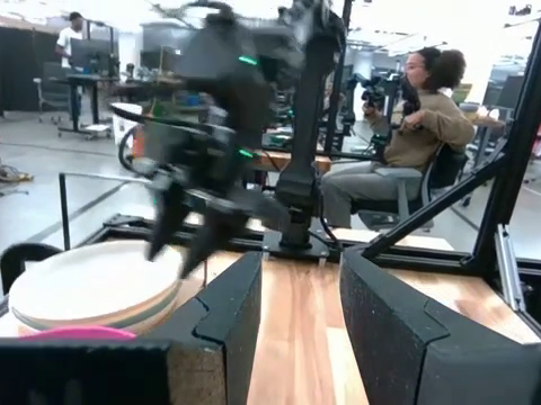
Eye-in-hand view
How much distance separates the camera from pixel (308, 261)?
A. 411 cm B. 71 cm C. 229 cm D. 127 cm
-> B
Looking at this photo, what's the depth of pixel (222, 24)?
A. 15 cm B. 31 cm C. 11 cm D. 22 cm
-> B
what depth is pixel (12, 203) at
A. 563 cm B. 160 cm C. 300 cm D. 1054 cm
-> C
Of pixel (392, 241) and pixel (369, 42), which has the smaller depth?
A. pixel (392, 241) B. pixel (369, 42)
-> A
Distance of pixel (222, 24) relative to pixel (392, 241)?
A. 31 cm B. 53 cm
-> B
What depth would a depth sensor at the camera report for pixel (408, 386)?
A. 1 cm B. 6 cm C. 3 cm D. 14 cm
-> B
Next, the distance between pixel (408, 386) and pixel (308, 261).
A. 65 cm B. 94 cm
-> A
